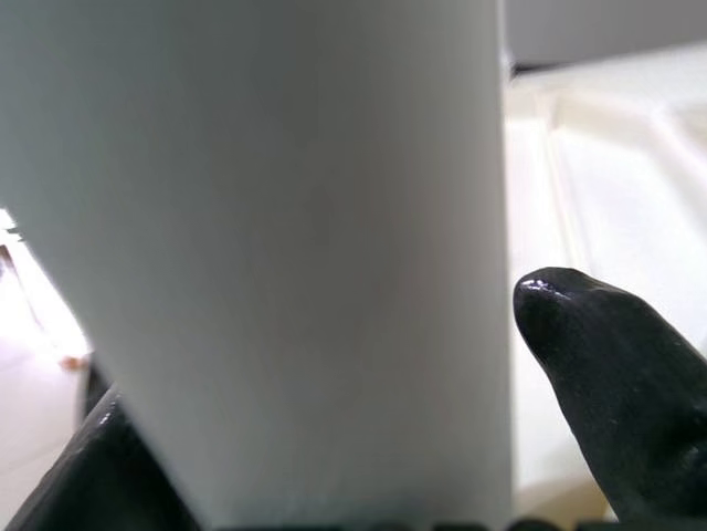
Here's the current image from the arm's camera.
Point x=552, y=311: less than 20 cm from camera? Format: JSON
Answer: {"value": true}
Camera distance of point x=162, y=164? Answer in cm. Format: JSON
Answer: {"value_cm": 5.0}
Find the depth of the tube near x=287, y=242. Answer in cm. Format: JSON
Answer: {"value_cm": 5.7}
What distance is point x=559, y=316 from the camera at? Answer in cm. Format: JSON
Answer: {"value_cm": 8.1}
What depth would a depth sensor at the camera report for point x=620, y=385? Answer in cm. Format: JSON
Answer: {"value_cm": 6.5}
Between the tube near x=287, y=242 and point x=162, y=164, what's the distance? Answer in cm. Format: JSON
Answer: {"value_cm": 1.7}
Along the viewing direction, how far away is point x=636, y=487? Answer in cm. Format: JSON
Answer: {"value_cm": 6.2}
